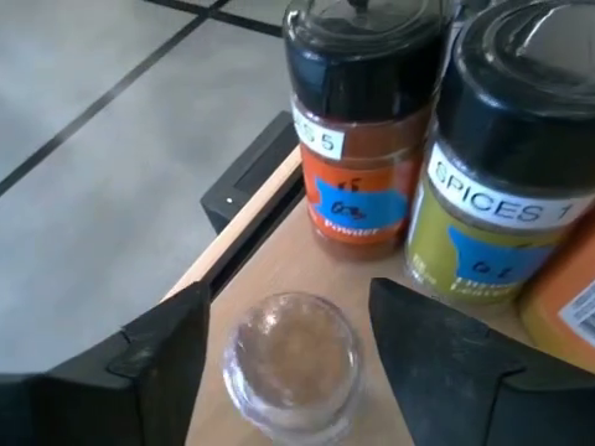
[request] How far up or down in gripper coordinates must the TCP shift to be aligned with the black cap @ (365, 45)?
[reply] up: 6.3 cm
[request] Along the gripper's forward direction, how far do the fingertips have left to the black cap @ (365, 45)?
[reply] 0.6 cm
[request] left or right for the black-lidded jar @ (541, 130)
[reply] right
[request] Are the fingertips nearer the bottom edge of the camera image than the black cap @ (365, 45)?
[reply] yes
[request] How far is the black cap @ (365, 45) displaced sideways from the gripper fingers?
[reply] right: 1.6 cm
